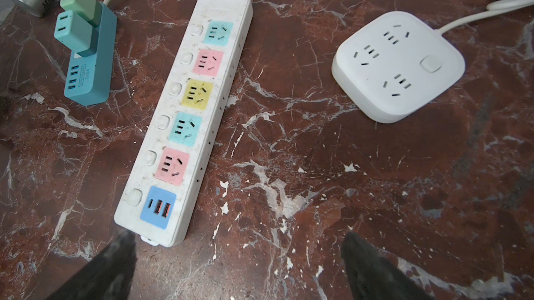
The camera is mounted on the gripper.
Question: Considering the rounded white square socket hub seen at (398, 65) and the shorter teal-blue block strip seen at (90, 58), which is farther from the gripper's fingertip position?
A. the shorter teal-blue block strip
B. the rounded white square socket hub
Answer: A. the shorter teal-blue block strip

Question: Does a forward translation of 0.1 metres leave the gripper's fingertips short of the point level with the long white plastic power strip seen at (182, 117)?
A. No
B. Yes
Answer: B. Yes

Question: Holding the long white plastic power strip seen at (182, 117) in place, would the gripper need a rightward shift to come in line with it?
A. Yes
B. No
Answer: B. No

Question: To get the long white plastic power strip seen at (182, 117) onto the rounded white square socket hub seen at (398, 65), is the required image direction down or up?
A. down
B. up
Answer: B. up

